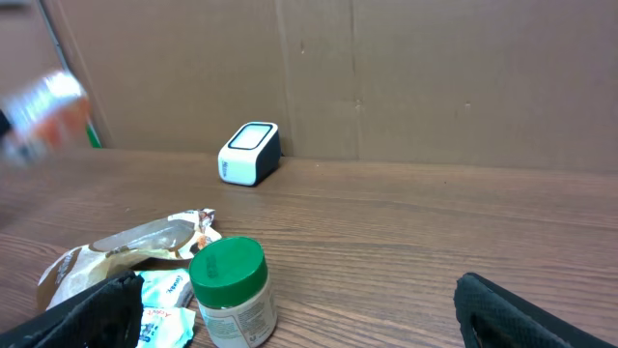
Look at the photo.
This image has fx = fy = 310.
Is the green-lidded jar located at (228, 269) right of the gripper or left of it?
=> Left.
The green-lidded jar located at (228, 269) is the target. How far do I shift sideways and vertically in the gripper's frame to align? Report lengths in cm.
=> Left by 6.6cm; down by 11.2cm.
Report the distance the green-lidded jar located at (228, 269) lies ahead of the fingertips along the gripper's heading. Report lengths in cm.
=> About 13.4cm.
